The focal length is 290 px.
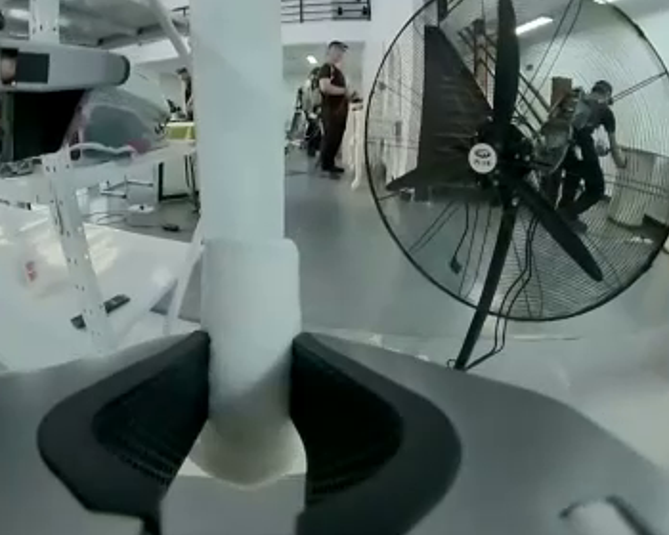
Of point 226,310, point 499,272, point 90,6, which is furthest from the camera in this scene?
point 499,272

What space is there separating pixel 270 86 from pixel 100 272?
781 mm

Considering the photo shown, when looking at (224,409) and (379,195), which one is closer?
(224,409)

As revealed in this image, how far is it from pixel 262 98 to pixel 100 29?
0.62 meters

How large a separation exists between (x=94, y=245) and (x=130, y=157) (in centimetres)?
57.5

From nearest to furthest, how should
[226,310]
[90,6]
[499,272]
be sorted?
[226,310] < [90,6] < [499,272]

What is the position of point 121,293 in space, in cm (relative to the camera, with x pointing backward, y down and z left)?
(-67.4, 10.0, 57.6)

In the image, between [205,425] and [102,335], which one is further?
[102,335]

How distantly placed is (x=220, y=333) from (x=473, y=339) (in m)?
0.84

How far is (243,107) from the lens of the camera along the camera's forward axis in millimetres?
679

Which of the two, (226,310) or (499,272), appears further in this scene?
(499,272)

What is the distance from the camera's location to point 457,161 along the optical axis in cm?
67.0

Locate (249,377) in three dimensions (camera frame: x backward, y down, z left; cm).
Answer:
(-10.2, 4.1, 2.9)

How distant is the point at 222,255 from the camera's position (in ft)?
0.30

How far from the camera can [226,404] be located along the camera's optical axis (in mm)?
104

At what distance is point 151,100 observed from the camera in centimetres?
55.4

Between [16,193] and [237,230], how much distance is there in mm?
609

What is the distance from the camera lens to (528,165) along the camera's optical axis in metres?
0.56

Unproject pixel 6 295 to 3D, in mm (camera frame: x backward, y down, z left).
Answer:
(-519, 150, 913)

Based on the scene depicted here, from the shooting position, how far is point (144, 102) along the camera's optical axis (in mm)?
522

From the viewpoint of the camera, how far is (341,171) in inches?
141.41

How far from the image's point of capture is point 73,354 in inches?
18.88

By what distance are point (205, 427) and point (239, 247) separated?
75 mm
